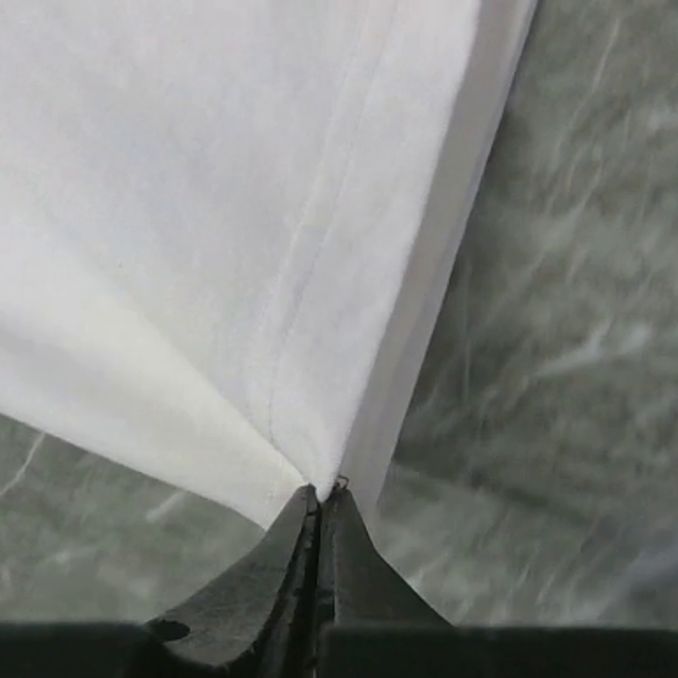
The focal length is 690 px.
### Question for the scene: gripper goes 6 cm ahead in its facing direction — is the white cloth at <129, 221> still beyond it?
yes

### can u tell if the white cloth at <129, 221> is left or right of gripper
left

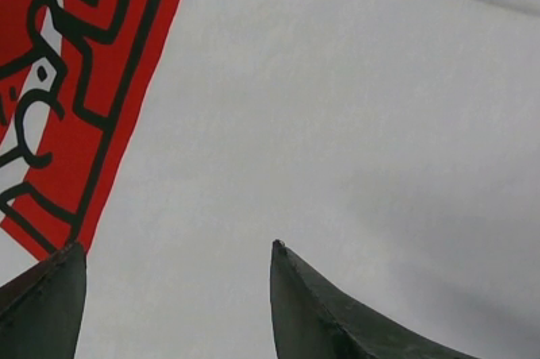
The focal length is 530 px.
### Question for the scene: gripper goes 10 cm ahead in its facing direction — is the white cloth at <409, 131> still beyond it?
no

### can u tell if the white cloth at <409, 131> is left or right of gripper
right

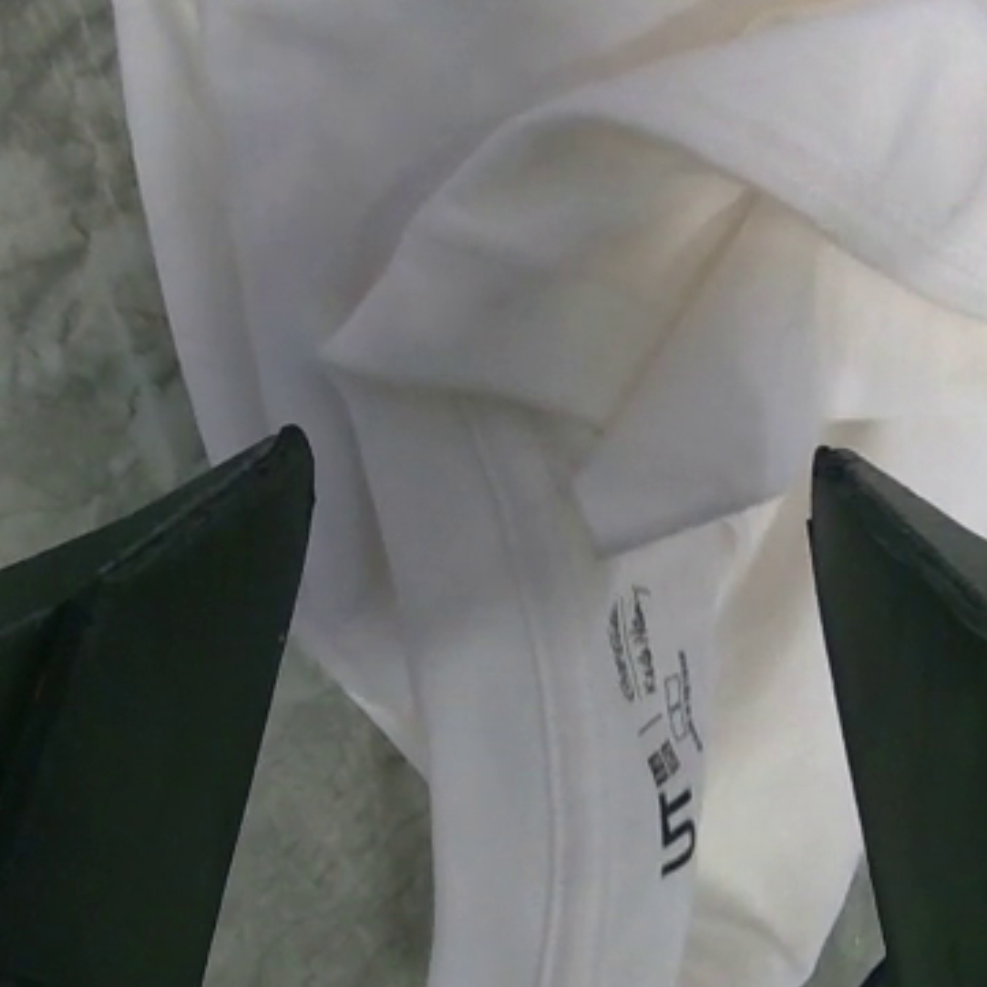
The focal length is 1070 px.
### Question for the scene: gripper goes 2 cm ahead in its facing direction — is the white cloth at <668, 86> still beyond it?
yes

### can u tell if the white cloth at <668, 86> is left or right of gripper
right

